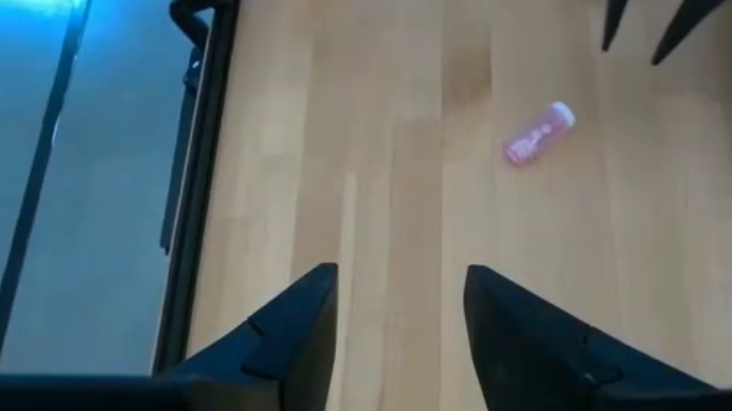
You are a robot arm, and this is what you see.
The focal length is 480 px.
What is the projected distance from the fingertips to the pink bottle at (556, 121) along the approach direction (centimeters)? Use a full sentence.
The gripper's remaining advance to be level with the pink bottle at (556, 121) is 32.1 centimeters.

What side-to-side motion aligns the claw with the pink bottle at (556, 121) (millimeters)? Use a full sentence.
The sideways correction needed to align the end effector with the pink bottle at (556, 121) is 161 millimeters right.

